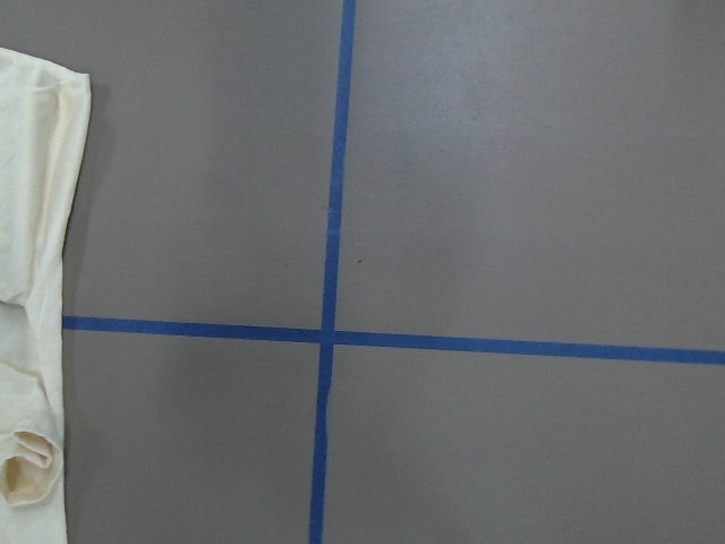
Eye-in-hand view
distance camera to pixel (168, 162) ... 15.8 inches
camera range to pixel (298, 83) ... 15.9 inches
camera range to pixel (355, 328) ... 15.2 inches
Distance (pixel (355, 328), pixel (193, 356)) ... 4.8 inches
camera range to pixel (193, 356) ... 15.3 inches
